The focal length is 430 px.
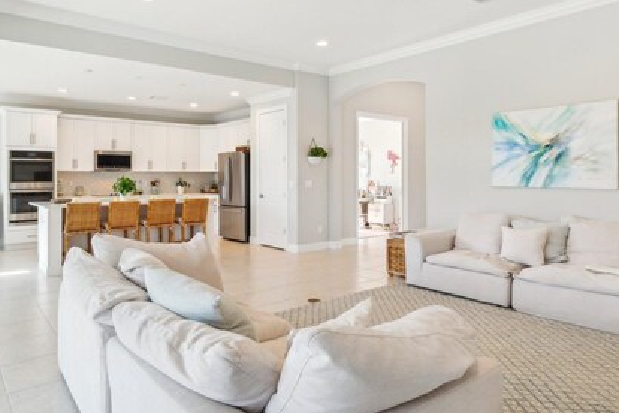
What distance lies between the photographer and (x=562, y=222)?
4.67 m

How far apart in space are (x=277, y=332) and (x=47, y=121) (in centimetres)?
677

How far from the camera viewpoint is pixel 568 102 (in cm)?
473

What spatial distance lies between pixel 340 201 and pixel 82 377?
5681mm

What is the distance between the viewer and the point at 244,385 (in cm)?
120

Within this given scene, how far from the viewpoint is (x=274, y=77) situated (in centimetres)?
643

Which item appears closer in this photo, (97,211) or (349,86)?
(97,211)

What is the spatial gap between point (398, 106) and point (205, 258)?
6.27 metres

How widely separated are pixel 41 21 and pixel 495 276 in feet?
16.9

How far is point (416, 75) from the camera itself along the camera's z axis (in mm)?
5926

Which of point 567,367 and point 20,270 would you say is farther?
point 20,270

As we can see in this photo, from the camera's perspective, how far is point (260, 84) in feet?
20.9

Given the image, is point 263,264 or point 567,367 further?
point 263,264

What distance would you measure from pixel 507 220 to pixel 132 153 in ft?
22.2

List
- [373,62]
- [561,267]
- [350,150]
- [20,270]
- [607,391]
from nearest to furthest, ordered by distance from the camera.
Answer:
[607,391] → [561,267] → [20,270] → [373,62] → [350,150]

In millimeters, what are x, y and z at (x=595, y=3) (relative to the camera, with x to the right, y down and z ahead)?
(2709, -1966, 4474)

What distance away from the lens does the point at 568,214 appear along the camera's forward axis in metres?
4.80

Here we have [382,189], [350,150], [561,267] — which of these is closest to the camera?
[561,267]

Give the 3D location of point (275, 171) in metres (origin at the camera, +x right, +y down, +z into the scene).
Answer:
(-0.61, -0.61, 7.39)

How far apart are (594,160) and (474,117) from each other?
1.28 m

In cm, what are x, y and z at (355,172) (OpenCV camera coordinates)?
(74, -60, 761)

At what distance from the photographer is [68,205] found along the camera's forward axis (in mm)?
4949

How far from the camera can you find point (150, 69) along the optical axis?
5.23 m
